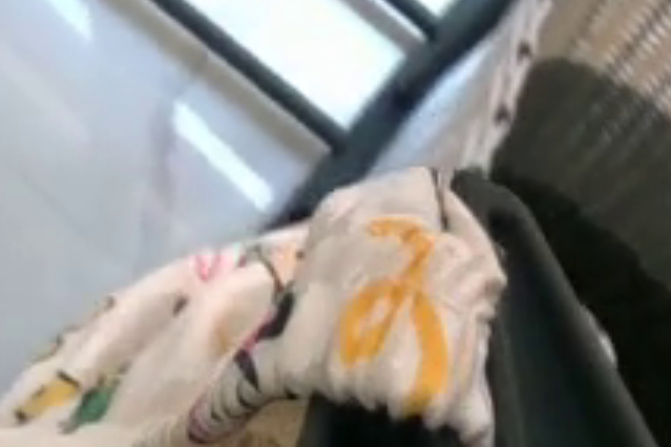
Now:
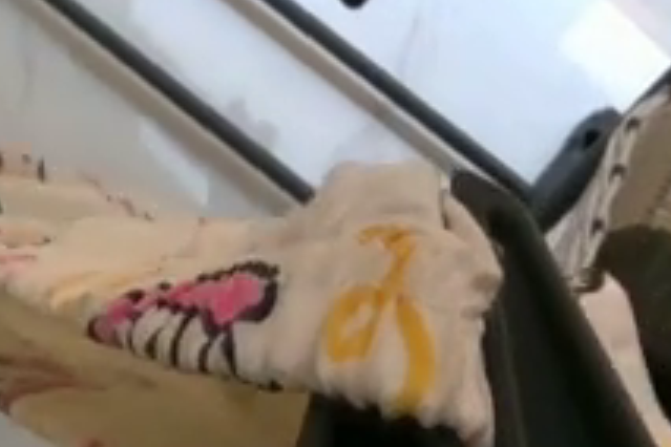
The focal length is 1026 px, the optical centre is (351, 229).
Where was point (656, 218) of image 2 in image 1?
[577, 50]
